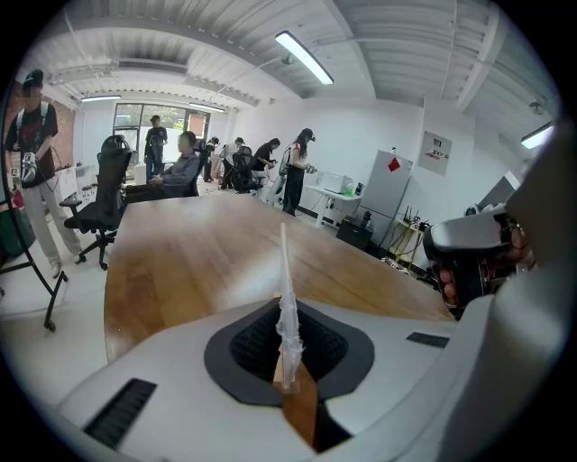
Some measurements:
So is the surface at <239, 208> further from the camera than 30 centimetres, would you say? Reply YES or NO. YES
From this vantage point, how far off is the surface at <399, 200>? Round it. About 165 centimetres
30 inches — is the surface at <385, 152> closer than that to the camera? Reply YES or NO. NO
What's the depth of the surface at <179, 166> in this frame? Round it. About 120 centimetres
